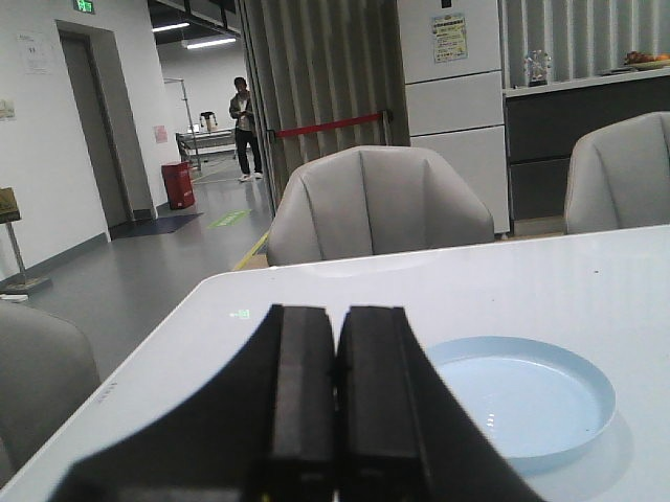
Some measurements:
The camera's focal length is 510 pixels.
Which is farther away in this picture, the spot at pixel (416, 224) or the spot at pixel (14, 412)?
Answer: The spot at pixel (416, 224).
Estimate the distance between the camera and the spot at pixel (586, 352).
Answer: 518 mm.
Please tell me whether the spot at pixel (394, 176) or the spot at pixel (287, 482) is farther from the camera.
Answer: The spot at pixel (394, 176).
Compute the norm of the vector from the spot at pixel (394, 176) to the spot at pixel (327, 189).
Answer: 159 mm.
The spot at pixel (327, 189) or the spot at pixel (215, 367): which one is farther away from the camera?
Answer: The spot at pixel (327, 189).
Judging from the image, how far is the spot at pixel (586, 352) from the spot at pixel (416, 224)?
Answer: 667 mm.
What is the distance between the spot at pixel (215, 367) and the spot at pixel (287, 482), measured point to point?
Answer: 562 mm.
